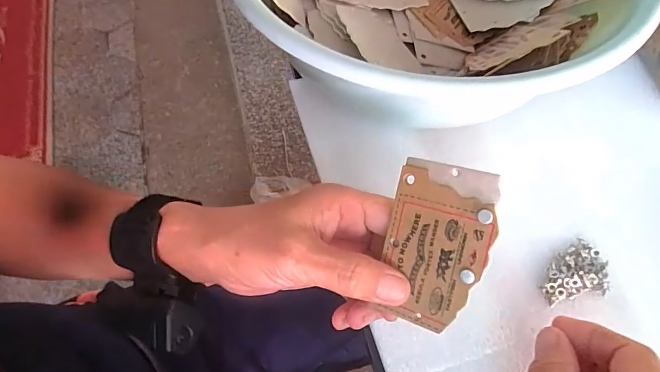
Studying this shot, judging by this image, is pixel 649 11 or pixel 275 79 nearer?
pixel 649 11

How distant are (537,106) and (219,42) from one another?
1.282 meters

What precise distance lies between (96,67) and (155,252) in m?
1.373

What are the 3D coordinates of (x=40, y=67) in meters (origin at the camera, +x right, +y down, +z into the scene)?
(-0.983, -0.402, 1.371)

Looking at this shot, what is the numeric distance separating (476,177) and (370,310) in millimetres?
92

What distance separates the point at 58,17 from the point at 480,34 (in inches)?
69.78

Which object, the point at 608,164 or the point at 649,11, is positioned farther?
the point at 608,164

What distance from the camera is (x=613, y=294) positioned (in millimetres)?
268

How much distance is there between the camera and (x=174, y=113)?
4.089 ft

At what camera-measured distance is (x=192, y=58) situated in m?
1.342

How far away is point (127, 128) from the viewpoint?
118.5 cm

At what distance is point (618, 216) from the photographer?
291 mm

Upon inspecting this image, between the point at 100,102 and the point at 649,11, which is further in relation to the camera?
the point at 100,102

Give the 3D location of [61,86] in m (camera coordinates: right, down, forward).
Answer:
(-0.885, -0.327, 1.333)

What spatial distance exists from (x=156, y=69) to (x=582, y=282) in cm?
142.9

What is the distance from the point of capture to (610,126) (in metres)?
0.310

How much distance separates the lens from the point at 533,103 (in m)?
0.302

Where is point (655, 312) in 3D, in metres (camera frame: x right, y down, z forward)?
(0.213, 0.083, 0.265)

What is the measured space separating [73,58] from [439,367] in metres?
1.577

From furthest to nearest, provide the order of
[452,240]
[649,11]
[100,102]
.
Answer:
[100,102]
[649,11]
[452,240]

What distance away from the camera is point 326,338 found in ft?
1.546

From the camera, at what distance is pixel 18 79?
1346 millimetres

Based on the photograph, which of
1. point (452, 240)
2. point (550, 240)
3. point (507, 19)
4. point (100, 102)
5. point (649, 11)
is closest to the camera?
point (452, 240)
